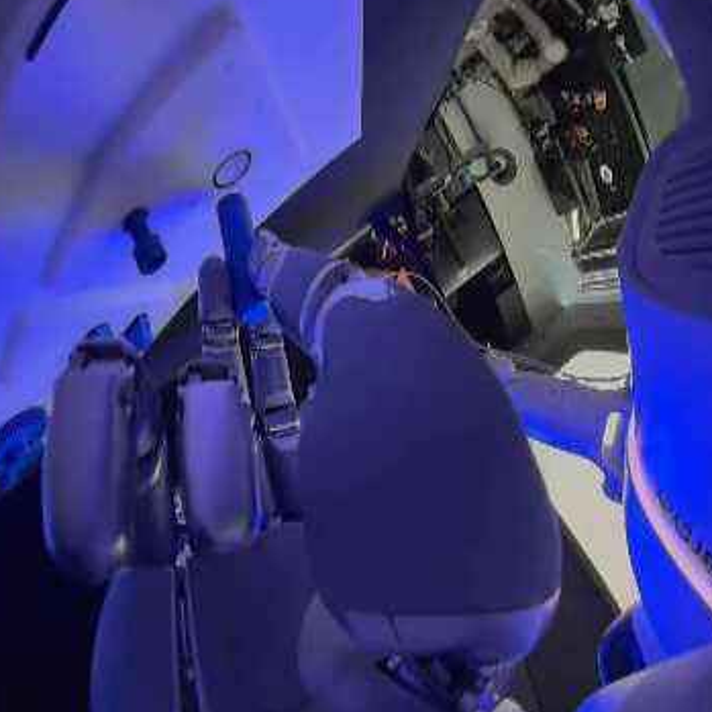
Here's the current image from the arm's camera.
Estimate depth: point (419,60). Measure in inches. 5.9 in.
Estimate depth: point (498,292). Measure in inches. 113.5 in.
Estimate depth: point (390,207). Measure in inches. 22.4 in.
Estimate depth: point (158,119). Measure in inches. 2.4 in.
